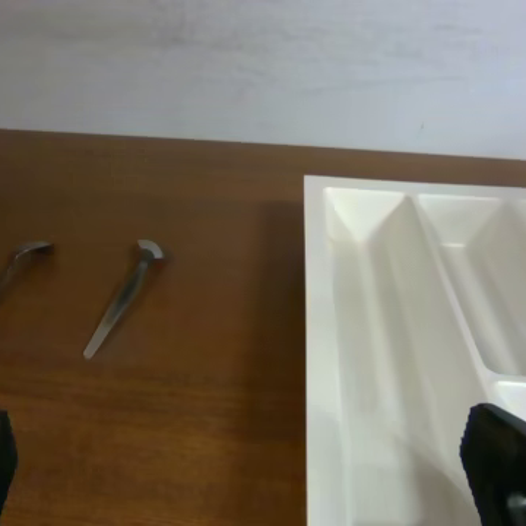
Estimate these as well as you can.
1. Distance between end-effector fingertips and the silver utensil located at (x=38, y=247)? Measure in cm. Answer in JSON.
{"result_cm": 37.3}
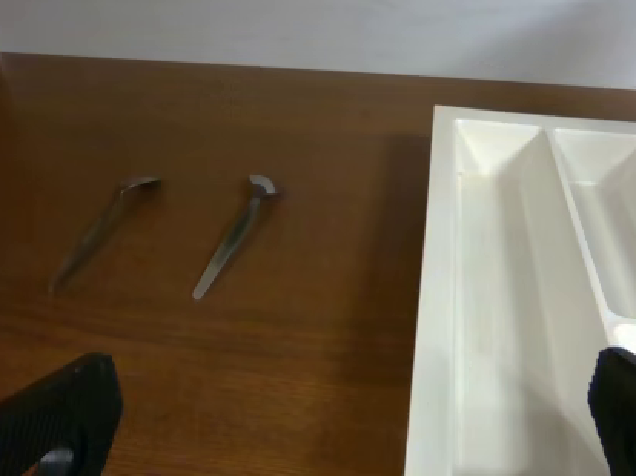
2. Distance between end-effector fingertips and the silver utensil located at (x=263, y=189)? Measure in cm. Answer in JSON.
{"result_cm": 33.0}
